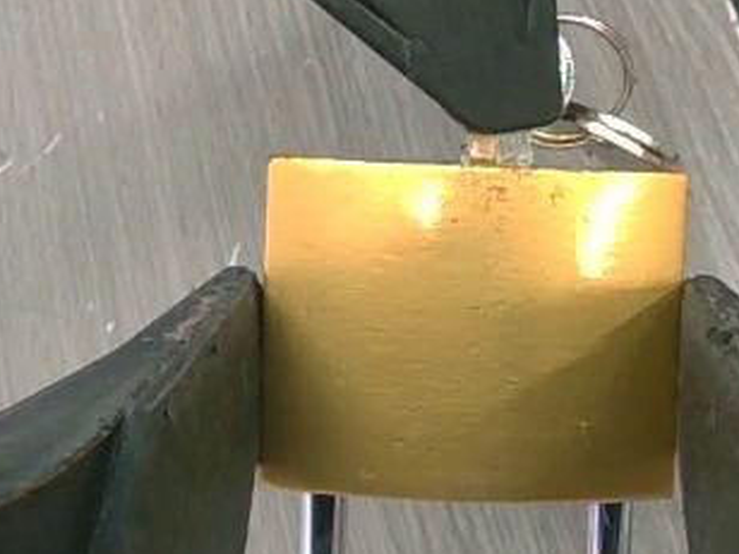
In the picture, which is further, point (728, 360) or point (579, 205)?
point (579, 205)

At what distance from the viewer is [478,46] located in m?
0.128

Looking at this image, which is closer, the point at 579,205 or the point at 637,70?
the point at 579,205

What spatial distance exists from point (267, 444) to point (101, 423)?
4.9 cm

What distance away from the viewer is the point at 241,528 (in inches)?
5.39

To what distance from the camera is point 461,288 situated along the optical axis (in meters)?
0.135

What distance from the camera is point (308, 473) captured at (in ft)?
0.461

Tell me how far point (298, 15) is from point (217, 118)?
0.149ft

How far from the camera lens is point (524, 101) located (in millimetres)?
131

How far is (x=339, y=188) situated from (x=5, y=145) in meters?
0.298

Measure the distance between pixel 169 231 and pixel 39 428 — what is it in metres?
0.270

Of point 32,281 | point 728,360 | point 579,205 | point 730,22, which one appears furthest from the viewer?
point 32,281

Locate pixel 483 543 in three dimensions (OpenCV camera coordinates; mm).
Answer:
(32, 73, 291)

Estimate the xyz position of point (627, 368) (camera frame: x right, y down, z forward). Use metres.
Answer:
(0.034, 0.012, 0.136)

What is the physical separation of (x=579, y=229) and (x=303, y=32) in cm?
24.0

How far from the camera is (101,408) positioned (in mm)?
98

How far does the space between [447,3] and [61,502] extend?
0.245 feet

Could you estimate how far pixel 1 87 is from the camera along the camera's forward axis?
1.342 ft

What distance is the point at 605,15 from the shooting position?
309mm

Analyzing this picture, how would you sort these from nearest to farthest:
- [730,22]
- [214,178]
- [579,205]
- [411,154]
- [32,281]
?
1. [579,205]
2. [730,22]
3. [411,154]
4. [214,178]
5. [32,281]

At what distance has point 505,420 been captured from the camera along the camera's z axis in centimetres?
13.8

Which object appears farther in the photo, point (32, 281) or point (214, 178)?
point (32, 281)

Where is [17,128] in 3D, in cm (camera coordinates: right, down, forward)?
(-13.1, -5.7, 40.1)
